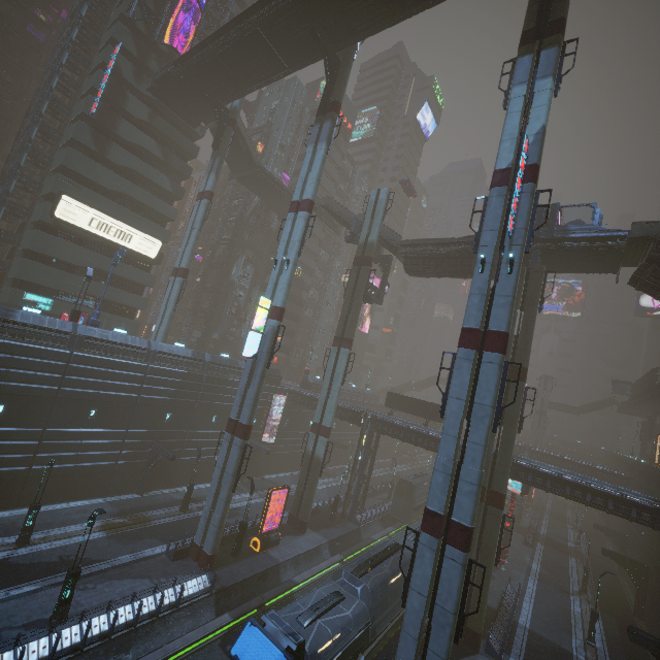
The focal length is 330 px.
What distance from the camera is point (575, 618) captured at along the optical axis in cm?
2894

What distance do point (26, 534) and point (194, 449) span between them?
15.1 metres

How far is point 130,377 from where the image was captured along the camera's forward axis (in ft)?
96.0

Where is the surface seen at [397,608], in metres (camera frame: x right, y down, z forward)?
(4.25, 17.55, 20.77)

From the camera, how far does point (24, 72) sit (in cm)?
4916

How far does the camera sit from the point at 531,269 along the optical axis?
25516mm

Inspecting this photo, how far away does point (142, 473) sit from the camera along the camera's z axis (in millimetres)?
30953

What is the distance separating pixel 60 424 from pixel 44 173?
2851cm

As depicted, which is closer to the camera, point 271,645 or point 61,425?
point 271,645

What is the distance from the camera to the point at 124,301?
38.7 meters

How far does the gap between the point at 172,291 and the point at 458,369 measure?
29.9m

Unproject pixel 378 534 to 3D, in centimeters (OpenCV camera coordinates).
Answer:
(538, 2249, 3625)

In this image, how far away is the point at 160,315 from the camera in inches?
1379

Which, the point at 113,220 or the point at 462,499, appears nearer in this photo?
the point at 462,499

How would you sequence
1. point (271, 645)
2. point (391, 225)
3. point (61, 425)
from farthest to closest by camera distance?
point (391, 225) > point (61, 425) > point (271, 645)

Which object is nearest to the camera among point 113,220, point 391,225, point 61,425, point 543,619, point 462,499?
point 462,499

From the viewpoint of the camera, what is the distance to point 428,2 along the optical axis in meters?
22.5

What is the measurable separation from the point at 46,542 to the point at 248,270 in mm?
38276

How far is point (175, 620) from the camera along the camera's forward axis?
18.8 m

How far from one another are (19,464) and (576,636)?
4474 centimetres

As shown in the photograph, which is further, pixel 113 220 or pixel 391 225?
pixel 391 225

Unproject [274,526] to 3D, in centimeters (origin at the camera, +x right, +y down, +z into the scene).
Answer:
(-479, 1704, 2862)

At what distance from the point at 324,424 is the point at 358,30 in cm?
3341
